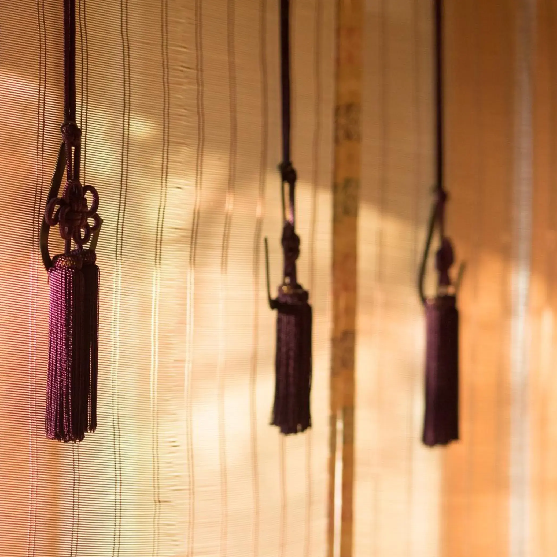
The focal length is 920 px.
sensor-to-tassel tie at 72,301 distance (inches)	28.3
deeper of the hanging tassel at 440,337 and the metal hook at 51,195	hanging tassel
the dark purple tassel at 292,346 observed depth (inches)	33.5
